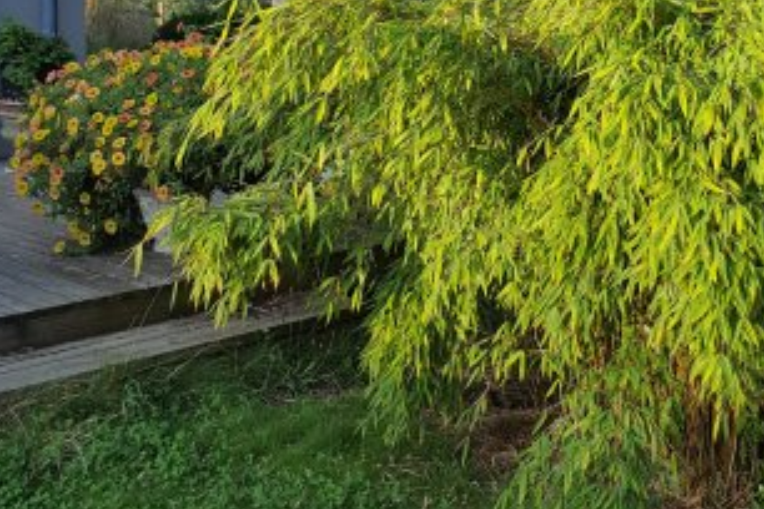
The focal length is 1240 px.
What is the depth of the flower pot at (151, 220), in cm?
468.4
